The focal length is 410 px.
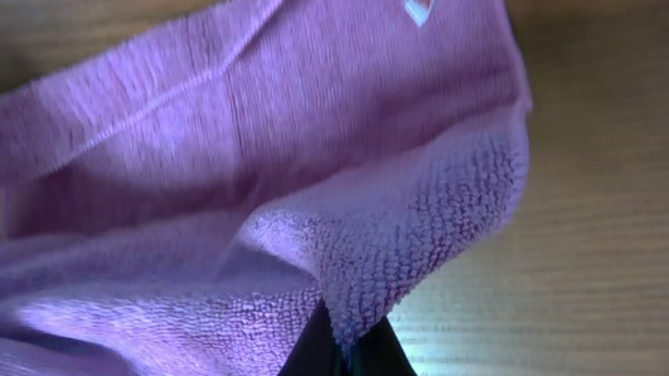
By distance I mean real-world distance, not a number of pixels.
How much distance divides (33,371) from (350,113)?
19.8 cm

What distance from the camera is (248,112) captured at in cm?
21.2

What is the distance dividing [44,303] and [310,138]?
148 mm

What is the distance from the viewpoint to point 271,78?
206 mm

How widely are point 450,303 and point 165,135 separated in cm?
17.2

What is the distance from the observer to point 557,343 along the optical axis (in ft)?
0.608

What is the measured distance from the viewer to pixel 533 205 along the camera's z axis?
18.3 centimetres

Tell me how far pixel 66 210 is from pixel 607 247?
288mm

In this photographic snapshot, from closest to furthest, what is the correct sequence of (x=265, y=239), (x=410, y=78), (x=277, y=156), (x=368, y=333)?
1. (x=368, y=333)
2. (x=265, y=239)
3. (x=410, y=78)
4. (x=277, y=156)

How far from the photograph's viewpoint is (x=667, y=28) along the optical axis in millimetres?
163

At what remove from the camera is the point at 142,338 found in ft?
0.616

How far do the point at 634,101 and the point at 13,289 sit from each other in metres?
0.301

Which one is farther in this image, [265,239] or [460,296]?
[460,296]

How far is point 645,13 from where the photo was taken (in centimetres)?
16.5

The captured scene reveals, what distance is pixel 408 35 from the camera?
7.40 inches

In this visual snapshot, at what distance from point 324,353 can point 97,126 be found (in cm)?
21.6

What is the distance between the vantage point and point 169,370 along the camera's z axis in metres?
0.195

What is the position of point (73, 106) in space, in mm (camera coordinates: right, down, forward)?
(-147, -46, 231)

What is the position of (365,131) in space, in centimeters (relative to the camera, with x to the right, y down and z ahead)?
(1.5, -2.8, 19.8)

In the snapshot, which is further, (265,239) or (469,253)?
(469,253)

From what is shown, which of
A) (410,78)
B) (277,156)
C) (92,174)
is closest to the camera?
(410,78)

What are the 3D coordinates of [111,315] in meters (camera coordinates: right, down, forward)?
(-0.100, 0.057, 0.187)

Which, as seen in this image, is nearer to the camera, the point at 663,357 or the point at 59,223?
the point at 663,357
